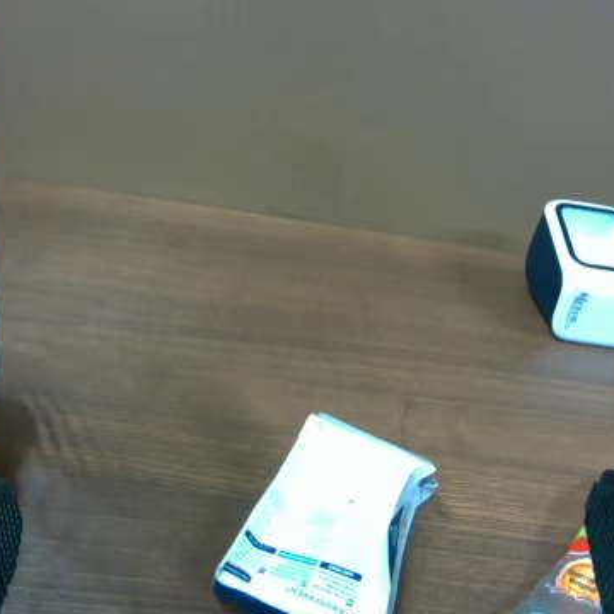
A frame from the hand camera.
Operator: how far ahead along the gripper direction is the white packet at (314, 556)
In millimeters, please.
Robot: About 105 mm along the axis.
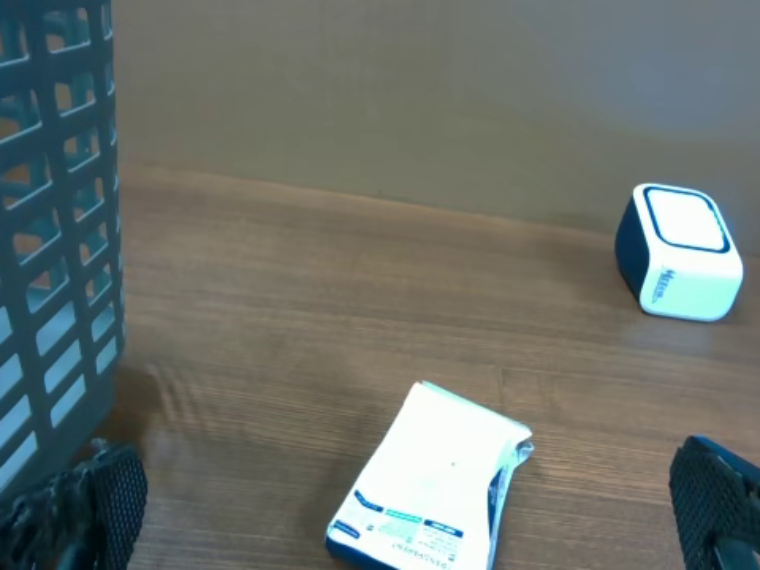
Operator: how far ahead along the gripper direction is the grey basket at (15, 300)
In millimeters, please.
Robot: About 96 mm along the axis.
